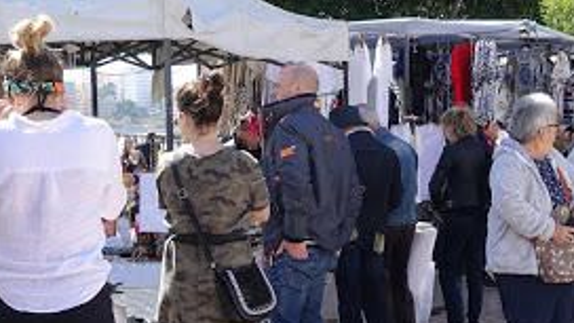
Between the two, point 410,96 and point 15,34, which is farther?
point 410,96

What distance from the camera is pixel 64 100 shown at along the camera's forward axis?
514 cm

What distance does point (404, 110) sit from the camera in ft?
47.5

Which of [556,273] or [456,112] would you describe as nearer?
[556,273]

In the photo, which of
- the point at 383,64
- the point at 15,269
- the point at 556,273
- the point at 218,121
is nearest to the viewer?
the point at 15,269

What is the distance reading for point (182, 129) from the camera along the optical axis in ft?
21.5

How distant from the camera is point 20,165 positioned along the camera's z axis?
4920mm

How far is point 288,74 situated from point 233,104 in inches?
219

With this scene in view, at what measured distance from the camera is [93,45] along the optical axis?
1131 centimetres

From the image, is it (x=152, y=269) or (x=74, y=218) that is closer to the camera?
(x=74, y=218)

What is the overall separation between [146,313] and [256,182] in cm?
293

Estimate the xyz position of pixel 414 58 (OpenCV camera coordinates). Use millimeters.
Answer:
(1160, -940, 14757)

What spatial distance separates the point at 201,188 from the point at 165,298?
49 cm

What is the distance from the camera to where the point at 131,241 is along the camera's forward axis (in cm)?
1027

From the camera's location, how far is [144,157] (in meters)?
17.9

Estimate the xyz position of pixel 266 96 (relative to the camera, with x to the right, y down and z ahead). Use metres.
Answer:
(-0.16, -0.53, 13.19)

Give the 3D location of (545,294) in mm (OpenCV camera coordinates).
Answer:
(1249, 642, 7772)

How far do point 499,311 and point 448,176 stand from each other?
8.32 ft

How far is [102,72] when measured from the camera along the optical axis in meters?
16.7

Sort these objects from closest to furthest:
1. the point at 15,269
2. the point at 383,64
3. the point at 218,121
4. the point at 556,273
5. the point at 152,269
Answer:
the point at 15,269, the point at 218,121, the point at 556,273, the point at 152,269, the point at 383,64

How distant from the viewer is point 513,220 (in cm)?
759

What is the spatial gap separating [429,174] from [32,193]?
9.12 m

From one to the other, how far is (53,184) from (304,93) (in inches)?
117
